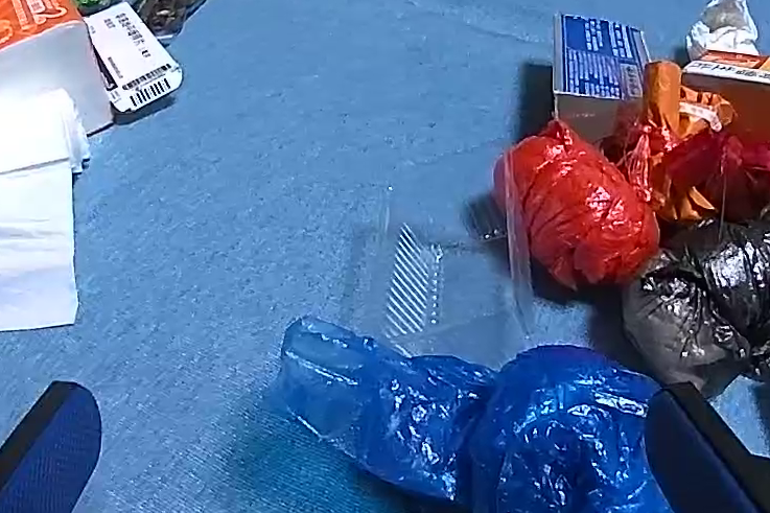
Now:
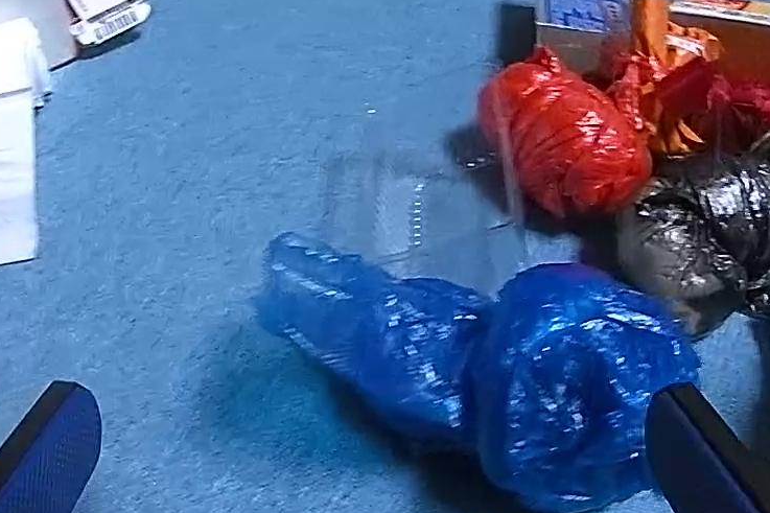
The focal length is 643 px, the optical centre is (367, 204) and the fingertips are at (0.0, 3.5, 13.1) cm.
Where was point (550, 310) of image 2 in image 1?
[542, 395]
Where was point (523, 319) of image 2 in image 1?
[516, 403]
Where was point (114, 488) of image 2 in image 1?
out of view
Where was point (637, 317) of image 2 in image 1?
[624, 401]
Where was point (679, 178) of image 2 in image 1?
[684, 251]
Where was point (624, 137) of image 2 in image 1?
[632, 211]
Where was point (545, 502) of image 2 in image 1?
out of view
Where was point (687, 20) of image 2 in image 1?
[703, 82]
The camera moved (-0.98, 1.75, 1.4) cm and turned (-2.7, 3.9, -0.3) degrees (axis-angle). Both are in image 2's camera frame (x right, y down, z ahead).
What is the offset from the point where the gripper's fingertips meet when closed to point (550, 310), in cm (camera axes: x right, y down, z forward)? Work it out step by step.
In image 1: (542, 395)
Lens distortion: small
Without the rotation = (542, 395) rotated by (2.7, -3.9, 0.3) degrees = (493, 360)
Parallax in x = 493 − 550 = -57 px
Pixels from centre = 493 − 367 = 126 px
Depth = (focal length × move right − pixels from centre × move ahead) ÷ parallax = (643 × (-0.98) − 126 × 1.4) ÷ (-57) = (-630.14 − 176.4) ÷ (-57) = -806.54 ÷ (-57) = 14.1 cm
Right of the camera ≈ 4.2 cm
Down from the camera ≈ 2.4 cm
From the fingertips = (right, down, depth) − fingertips = (4.2, 2.4, 14.1) − (0.0, 3.5, 13.1) = (4.2, -1.1, 1.0) cm
Would closing now pinch that exact spot? maybe
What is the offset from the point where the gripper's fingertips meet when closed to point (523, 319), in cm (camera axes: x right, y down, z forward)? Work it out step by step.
In image 1: (516, 403)
Lens distortion: small
Without the rotation = (516, 403) rotated by (2.7, -3.9, 0.3) degrees = (468, 369)
Parallax in x = 468 − 523 = -55 px
Pixels from centre = 468 − 367 = 101 px
Depth = (focal length × move right − pixels from centre × move ahead) ÷ parallax = (643 × (-0.98) − 101 × 1.4) ÷ (-55) = (-630.14 − 141.4) ÷ (-55) = -771.54 ÷ (-55) = 14.0 cm
Right of the camera = (x − centre x) × depth ÷ focal length = (523 − 367) × 14.0 ÷ 643 = 3.4 cm
Down from the camera = (y − centre y) × depth ÷ focal length = (319 − 204) × 14.0 ÷ 643 = 2.5 cm
From the fingertips = (right, down, depth) − fingertips = (3.4, 2.5, 14.0) − (0.0, 3.5, 13.1) = (3.4, -1.0, 0.9) cm
Would closing now pinch that exact spot? maybe
